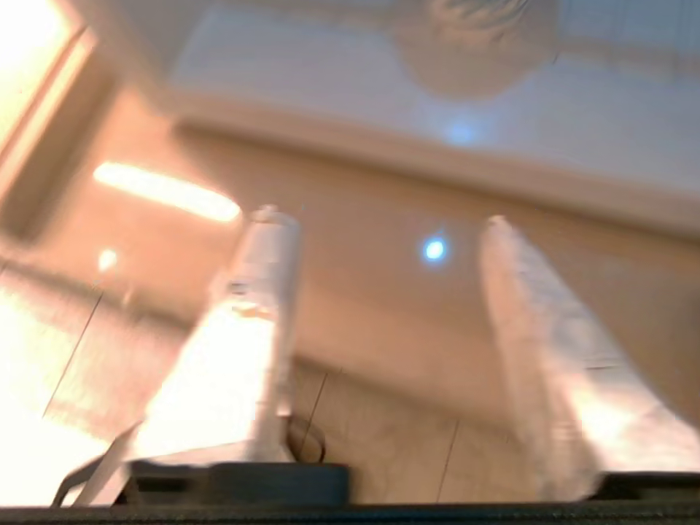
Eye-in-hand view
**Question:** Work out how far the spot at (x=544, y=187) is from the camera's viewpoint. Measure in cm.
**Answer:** 25.0

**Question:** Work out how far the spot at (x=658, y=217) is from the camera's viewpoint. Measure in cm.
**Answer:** 24.1

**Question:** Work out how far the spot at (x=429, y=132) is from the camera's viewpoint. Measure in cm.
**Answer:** 24.4

